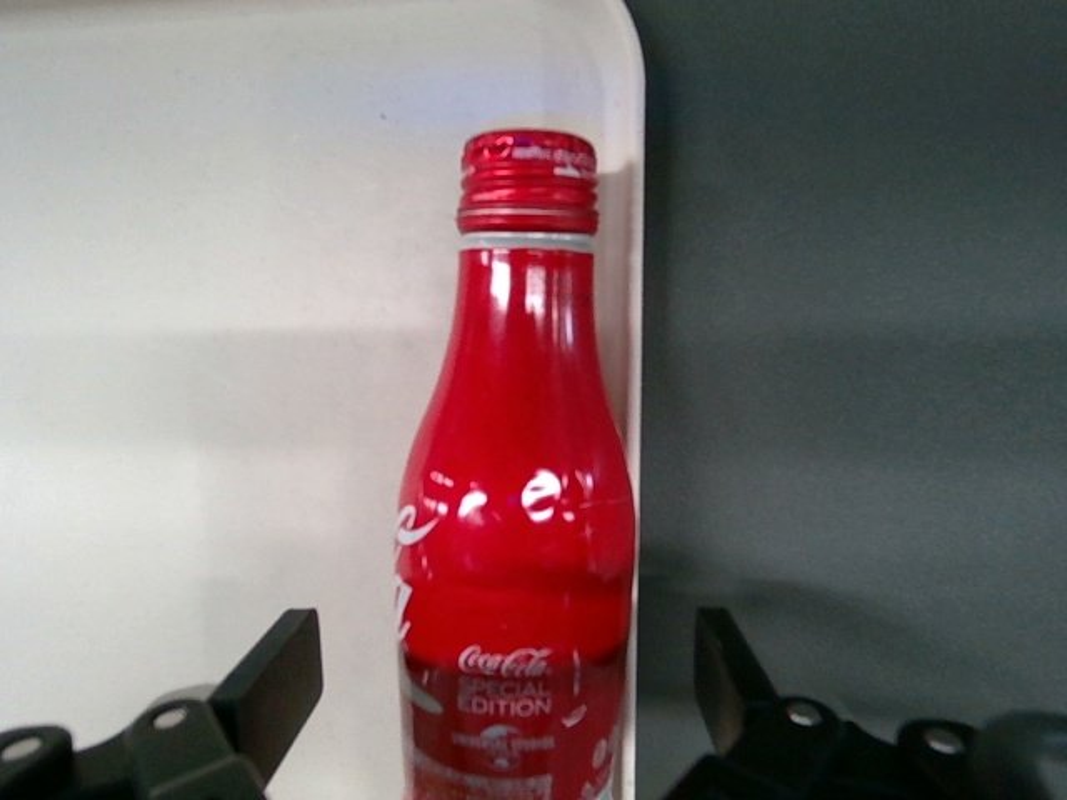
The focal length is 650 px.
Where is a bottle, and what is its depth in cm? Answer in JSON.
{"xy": [517, 495], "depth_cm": 12.8}
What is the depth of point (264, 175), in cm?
17.2
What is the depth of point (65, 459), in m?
0.193
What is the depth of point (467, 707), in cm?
13.2
